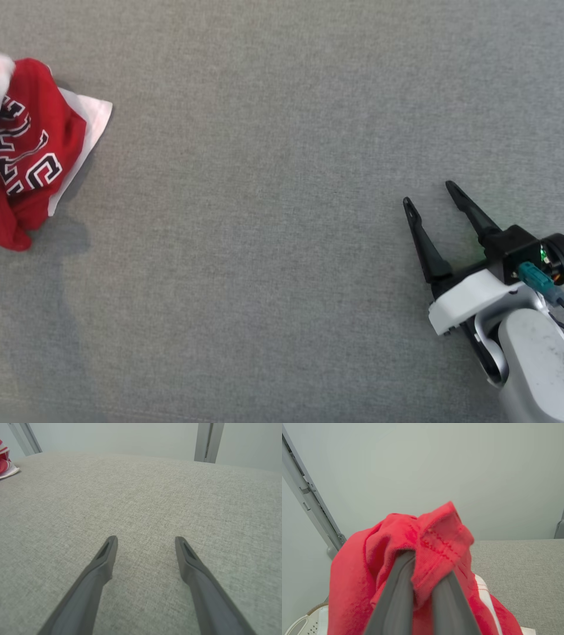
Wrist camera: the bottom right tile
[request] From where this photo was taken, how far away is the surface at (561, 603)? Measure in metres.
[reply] about 0.221 metres
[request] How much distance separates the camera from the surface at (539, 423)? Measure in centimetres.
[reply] about 40.6 centimetres
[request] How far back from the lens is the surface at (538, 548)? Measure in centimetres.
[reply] about 31.4 centimetres
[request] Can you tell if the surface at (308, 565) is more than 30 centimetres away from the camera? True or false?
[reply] true
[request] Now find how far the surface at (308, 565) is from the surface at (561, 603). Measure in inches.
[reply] about 27.7 inches
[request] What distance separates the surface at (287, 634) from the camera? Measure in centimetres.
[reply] about 47.6 centimetres
